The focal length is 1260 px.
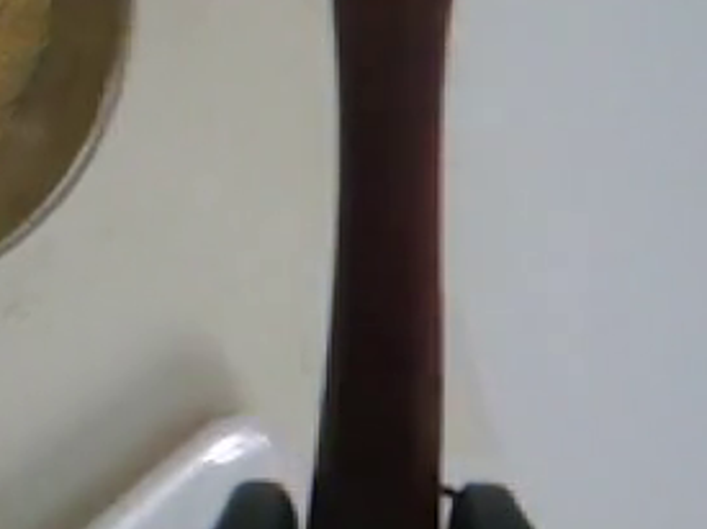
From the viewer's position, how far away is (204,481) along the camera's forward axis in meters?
0.432

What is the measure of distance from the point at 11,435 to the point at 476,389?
0.888 ft

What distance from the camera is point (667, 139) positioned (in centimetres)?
45.0

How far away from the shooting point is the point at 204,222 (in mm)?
424

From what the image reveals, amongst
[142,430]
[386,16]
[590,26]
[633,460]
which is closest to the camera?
[386,16]

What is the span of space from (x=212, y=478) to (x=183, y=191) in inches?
3.91

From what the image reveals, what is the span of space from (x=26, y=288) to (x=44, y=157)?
0.084 metres

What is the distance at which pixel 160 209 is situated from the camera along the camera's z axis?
0.406 metres

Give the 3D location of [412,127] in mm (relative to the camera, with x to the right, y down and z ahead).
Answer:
(5, -11, 99)

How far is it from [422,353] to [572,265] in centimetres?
41.6

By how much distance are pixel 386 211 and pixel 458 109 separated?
402 millimetres

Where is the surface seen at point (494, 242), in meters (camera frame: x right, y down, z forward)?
(0.059, -0.009, 0.527)

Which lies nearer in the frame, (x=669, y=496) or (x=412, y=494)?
(x=412, y=494)

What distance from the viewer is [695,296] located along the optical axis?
482 mm

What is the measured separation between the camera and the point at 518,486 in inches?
24.03

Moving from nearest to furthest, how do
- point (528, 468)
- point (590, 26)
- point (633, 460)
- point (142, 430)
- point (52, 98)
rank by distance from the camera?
point (52, 98) → point (142, 430) → point (590, 26) → point (633, 460) → point (528, 468)

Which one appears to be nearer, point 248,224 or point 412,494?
point 412,494

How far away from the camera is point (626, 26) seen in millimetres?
434

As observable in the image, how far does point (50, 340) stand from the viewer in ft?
1.221

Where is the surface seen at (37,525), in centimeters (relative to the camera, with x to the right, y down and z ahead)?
(-9.2, 7.6, 37.5)

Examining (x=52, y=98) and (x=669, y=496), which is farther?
(x=669, y=496)

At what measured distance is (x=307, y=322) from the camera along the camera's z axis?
1.563ft

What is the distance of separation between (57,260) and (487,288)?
0.738ft
